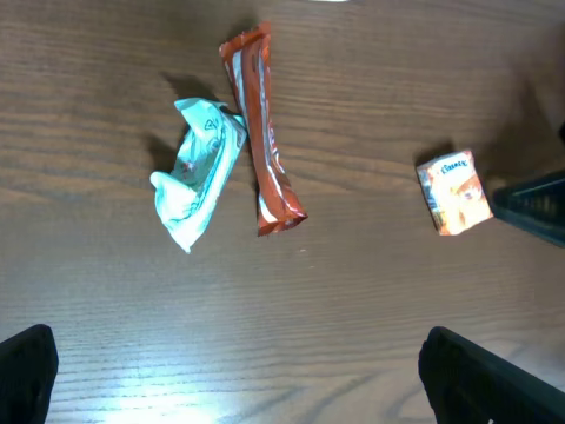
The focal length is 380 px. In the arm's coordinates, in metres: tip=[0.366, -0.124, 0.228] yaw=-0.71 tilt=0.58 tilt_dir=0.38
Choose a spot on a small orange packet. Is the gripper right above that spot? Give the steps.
Small orange packet: pixel (245, 52)
Going straight down, the gripper lands at: (152, 266)
Offset right in the picture ≈ 0.069 m
Offset up in the picture ≈ 0.179 m
Picture right, in the arm's axes = (cos(yaw), sin(yaw)) = (cos(-0.71), sin(-0.71)) = (0.758, -0.652)
Picture up, in the arm's axes = (-sin(yaw), cos(yaw)) = (0.652, 0.758)
Move = offset right * picture right + offset up * picture up = 0.069 * (0.758, -0.652) + 0.179 * (0.652, 0.758) = (0.169, 0.091) m
Target = tip + move = (0.366, -0.124) + (0.169, 0.091) = (0.535, -0.033) m
Length of the move = sqrt(0.169^2 + 0.091^2) = 0.192 m
Lined up (within 0.02 m)? 0.192 >= 0.02, so no
